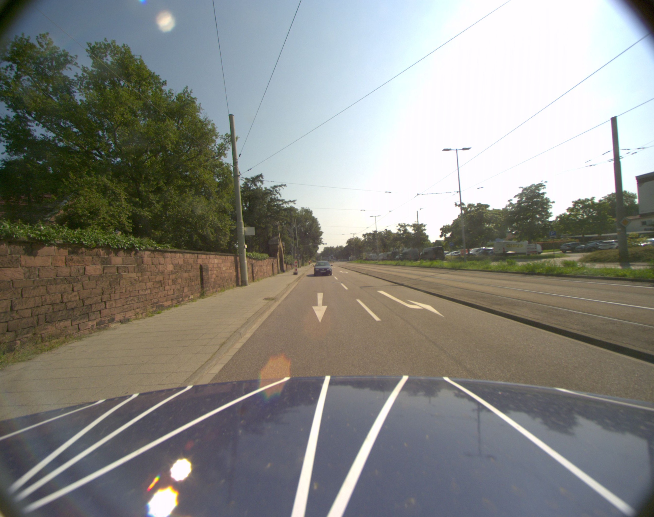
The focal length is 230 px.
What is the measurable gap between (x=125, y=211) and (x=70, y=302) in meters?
13.9

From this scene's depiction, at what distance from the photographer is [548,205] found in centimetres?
2889

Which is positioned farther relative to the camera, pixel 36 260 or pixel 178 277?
pixel 178 277

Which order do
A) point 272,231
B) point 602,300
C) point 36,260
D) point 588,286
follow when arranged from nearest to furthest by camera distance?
1. point 36,260
2. point 602,300
3. point 588,286
4. point 272,231

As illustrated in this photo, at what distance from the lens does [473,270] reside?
54.5 feet

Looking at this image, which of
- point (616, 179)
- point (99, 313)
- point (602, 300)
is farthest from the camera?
point (616, 179)

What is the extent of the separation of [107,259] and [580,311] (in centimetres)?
1163

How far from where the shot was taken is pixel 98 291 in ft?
17.2

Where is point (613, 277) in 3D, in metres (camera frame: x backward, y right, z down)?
(-9.04, 11.22, 0.65)

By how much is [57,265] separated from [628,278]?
16991mm

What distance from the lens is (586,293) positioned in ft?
24.8

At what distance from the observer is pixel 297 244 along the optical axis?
61432 mm

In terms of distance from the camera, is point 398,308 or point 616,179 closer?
point 398,308

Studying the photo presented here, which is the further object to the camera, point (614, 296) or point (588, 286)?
point (588, 286)

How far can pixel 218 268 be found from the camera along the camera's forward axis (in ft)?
37.6

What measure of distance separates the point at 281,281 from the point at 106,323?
12.1m

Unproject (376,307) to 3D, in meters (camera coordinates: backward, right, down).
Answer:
(-7.73, 1.62, 1.56)

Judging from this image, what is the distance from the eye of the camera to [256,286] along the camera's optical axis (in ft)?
49.0

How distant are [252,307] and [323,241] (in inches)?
2416

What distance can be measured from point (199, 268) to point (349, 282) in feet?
30.9

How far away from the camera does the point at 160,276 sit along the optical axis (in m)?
7.28

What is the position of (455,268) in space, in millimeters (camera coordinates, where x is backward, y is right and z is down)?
(-19116, 10601, 604)

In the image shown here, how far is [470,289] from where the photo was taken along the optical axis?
10.0 m
